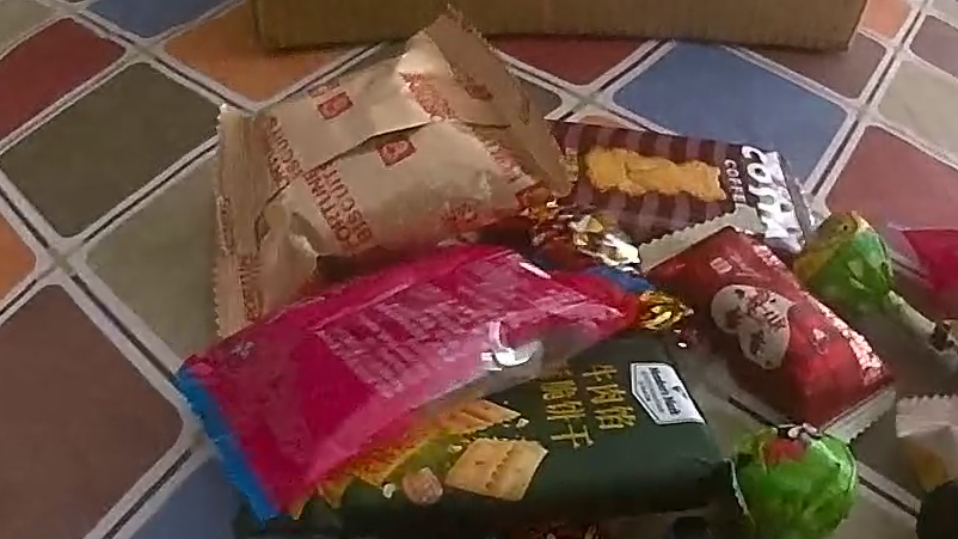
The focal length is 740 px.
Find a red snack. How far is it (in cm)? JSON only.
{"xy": [792, 350], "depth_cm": 14.9}
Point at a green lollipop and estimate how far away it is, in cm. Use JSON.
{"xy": [792, 475], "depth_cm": 12.5}
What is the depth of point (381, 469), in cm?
11.2
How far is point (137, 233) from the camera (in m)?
0.17
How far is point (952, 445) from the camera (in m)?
0.14
